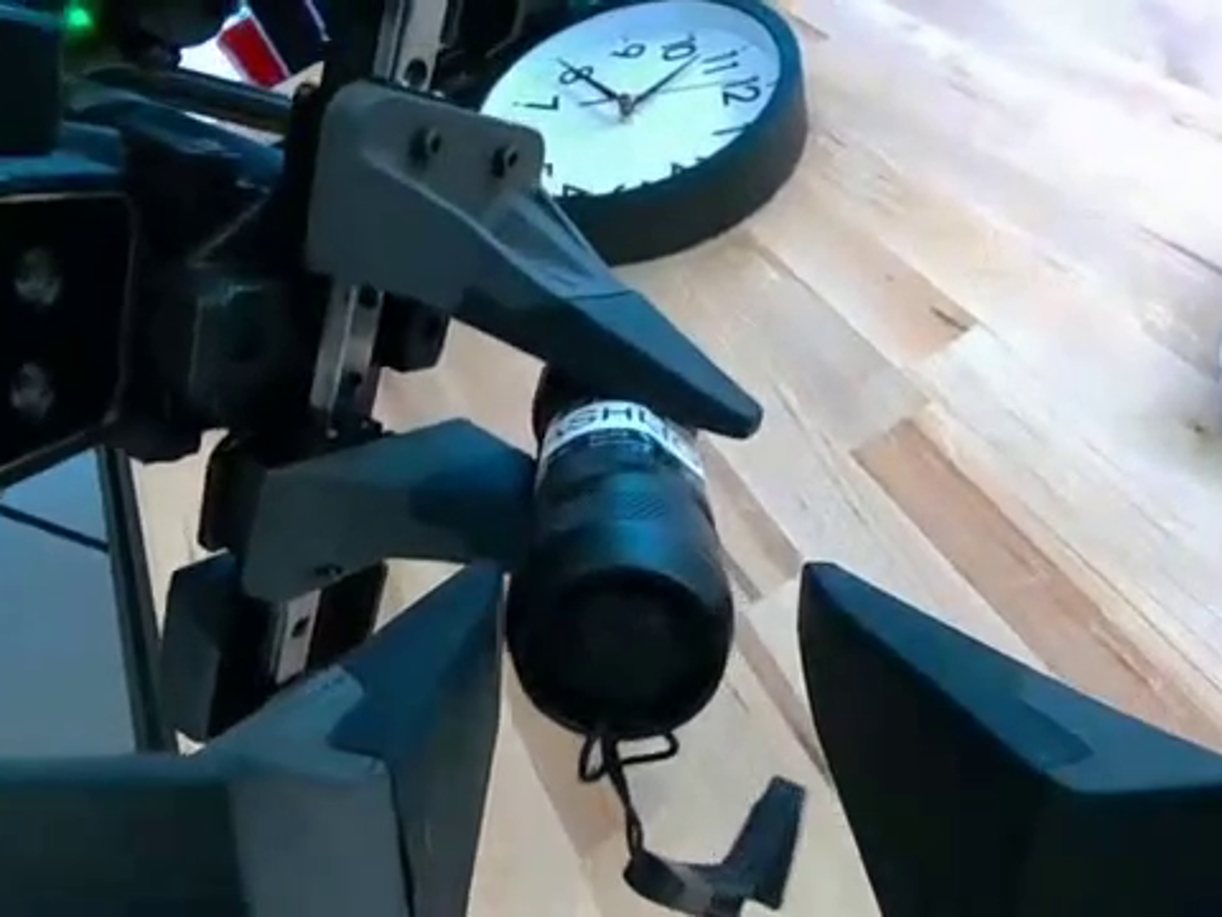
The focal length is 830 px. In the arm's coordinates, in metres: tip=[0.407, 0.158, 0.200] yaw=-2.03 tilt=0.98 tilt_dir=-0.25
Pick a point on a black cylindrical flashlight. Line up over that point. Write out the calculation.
Black cylindrical flashlight: at (619, 546)
Spot straight below the gripper: (672, 602)
Offset right in the picture ≈ -0.002 m
Offset up in the picture ≈ 0.000 m
Picture right, in the arm's axes = (cos(yaw), sin(yaw)) = (cos(-2.03), sin(-2.03)) = (-0.443, -0.896)
Picture up, in the arm's axes = (-sin(yaw), cos(yaw)) = (0.896, -0.443)
Move = offset right · picture right + offset up · picture up = -0.002 · (-0.443, -0.896) + 0.000 · (0.896, -0.443) = (0.001, 0.002) m
Target = tip + move = (0.407, 0.158) + (0.001, 0.002) = (0.408, 0.160) m
Length of the move = √(0.001² + 0.002²) = 0.002 m
Lined up already (within 0.02 m)? 0.002 < 0.02, so yes
